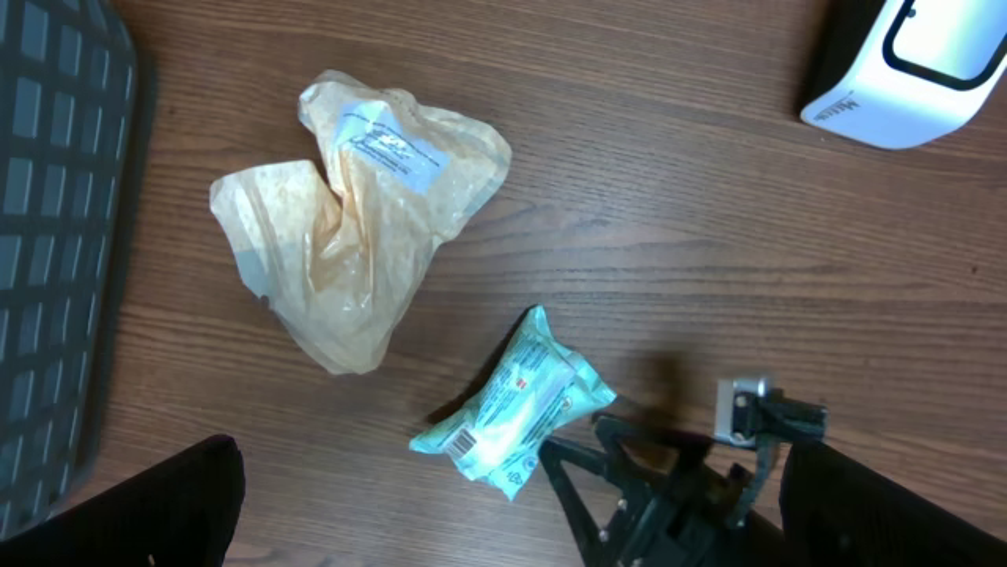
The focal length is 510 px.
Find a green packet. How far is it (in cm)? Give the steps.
Position in the image: (546, 388)
Edge pixels: (464, 474), (574, 352)
Span in the image = √((574 − 464)² + (474 − 352)²) = 164 px
Actual span ≈ 11.2 cm
Depth = focal length × actual span ÷ span in the image = 510 × 11.2 ÷ 164 = 34.8 cm
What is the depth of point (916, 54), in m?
0.31
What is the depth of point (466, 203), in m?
0.34
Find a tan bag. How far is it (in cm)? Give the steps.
Position in the image: (334, 254)
Edge pixels: (272, 309), (415, 99)
Span in the image = √((415 − 272)² + (309 − 99)²) = 254 px
Actual span ≈ 16.1 cm
Depth = focal length × actual span ÷ span in the image = 510 × 16.1 ÷ 254 = 32.3 cm
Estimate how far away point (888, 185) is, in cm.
38.7
